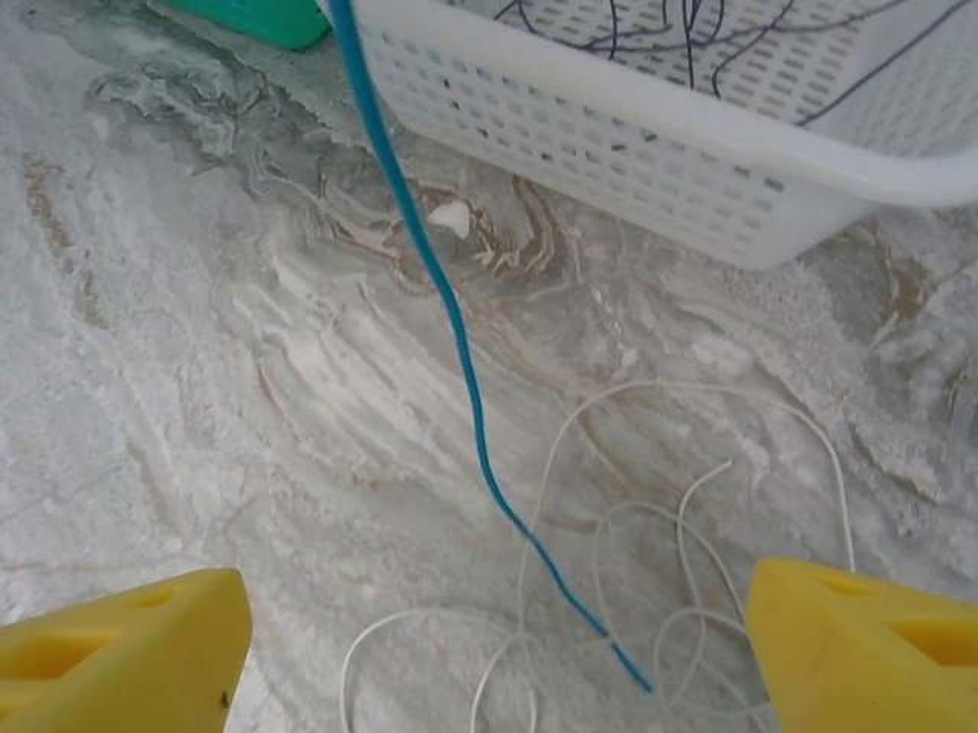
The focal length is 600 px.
Does moving the teal basket at pixel (x=286, y=23) to the image centre require increasing its x-coordinate?
yes
Suppose a robot must pull the teal basket at pixel (x=286, y=23), not push it, so it ends up further off-centre in the image. Which side of the teal basket at pixel (x=286, y=23) should the gripper hold, left or right?
left
